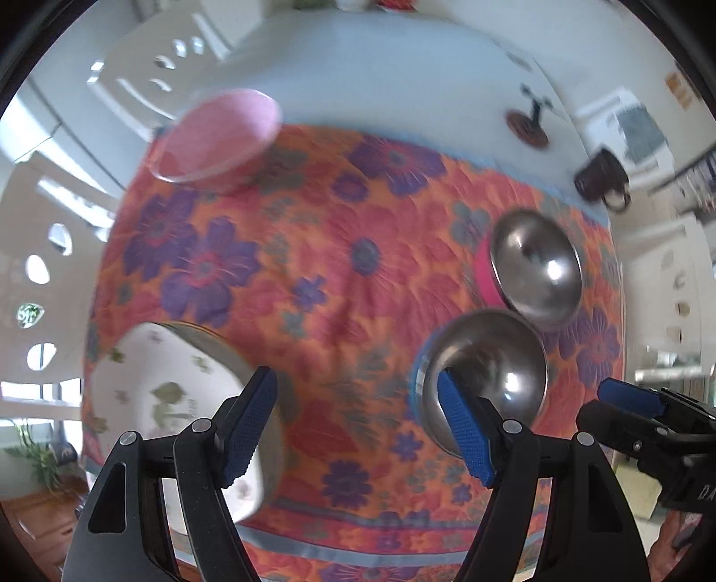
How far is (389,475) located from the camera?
0.207 metres

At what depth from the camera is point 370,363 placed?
0.749ft

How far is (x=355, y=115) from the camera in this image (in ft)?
0.981

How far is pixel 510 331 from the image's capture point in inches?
7.14

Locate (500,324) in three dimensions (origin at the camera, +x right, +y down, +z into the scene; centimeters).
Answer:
(10.7, 1.9, 18.2)

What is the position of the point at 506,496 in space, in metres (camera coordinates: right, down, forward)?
(0.034, 0.045, 0.043)

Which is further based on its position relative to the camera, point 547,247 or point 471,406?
point 547,247

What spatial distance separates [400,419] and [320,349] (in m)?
0.092

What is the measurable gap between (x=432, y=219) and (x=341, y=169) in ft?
0.358

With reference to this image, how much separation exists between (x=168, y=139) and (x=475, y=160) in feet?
1.180

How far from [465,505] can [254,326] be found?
27.3cm

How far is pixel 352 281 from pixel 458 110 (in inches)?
12.77

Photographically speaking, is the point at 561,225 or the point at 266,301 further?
the point at 561,225

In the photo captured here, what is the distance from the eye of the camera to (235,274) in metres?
0.233

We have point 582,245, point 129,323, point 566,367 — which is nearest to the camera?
point 129,323

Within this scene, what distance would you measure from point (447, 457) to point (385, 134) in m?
0.359

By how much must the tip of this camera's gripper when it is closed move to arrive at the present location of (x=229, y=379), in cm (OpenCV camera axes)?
(-9.0, 2.3, 4.6)

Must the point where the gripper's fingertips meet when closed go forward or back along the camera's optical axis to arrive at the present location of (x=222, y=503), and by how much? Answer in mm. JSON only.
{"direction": "back", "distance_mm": 86}

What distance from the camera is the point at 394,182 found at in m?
0.271

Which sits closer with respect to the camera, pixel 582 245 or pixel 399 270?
pixel 399 270

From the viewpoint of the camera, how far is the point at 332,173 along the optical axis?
0.875 ft

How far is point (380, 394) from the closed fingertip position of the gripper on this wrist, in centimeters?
10.6

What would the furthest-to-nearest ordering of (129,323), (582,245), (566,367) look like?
(582,245) → (566,367) → (129,323)

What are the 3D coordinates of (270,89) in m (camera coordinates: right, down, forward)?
(-0.126, -0.312, 0.308)

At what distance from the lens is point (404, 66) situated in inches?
13.65

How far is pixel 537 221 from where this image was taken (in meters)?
0.218

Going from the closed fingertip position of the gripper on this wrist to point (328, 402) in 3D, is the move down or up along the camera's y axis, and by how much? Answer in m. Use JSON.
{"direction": "down", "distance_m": 0.052}
